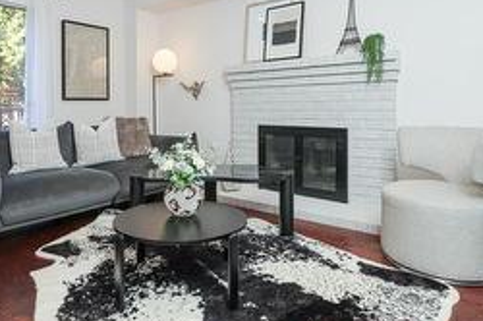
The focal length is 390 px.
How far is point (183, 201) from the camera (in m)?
2.199
